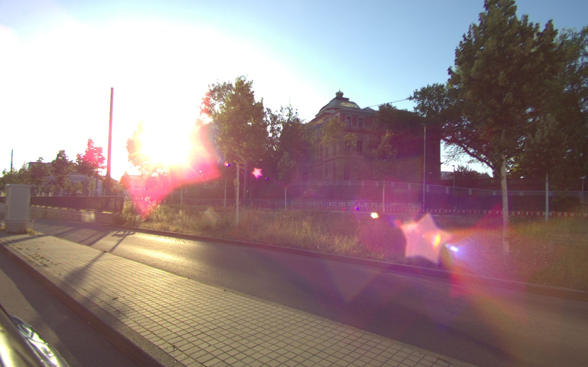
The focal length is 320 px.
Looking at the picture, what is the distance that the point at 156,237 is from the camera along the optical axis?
488 inches

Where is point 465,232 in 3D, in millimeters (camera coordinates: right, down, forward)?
(5850, 1631, 10880)

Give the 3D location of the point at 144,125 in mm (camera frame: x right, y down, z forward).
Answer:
(-9864, -3742, 20894)

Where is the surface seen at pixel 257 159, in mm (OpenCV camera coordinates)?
(-1606, -1023, 14179)

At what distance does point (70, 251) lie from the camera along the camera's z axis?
7814mm

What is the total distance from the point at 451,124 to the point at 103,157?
189ft

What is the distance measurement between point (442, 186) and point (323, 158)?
1171 inches

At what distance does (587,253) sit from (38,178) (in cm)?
5227

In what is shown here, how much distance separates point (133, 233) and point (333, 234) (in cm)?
896

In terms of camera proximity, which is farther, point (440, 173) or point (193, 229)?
point (440, 173)

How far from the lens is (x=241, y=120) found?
13.5 meters

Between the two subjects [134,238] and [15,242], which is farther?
[134,238]

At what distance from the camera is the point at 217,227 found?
13.3 m

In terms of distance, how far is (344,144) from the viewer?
54283mm

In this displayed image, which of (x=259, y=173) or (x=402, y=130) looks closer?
(x=402, y=130)

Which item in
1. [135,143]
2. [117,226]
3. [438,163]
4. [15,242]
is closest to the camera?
[15,242]

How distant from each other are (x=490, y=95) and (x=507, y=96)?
0.37m

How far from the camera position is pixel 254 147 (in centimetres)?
1428

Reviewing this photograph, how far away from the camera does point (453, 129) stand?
52.7 meters

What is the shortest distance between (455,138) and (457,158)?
13.9 m

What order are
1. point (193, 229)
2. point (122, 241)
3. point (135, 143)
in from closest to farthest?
point (122, 241)
point (193, 229)
point (135, 143)

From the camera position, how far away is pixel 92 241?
36.3 ft

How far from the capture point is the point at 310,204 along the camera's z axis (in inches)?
1830
